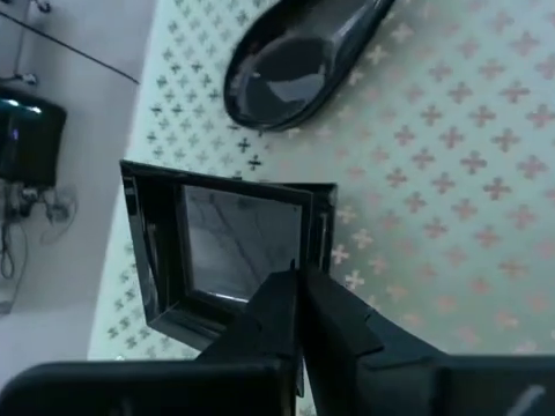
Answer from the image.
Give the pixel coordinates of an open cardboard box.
can't see any open cardboard box

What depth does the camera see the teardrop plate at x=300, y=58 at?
5.9 in

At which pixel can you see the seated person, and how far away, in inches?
no seated person in view

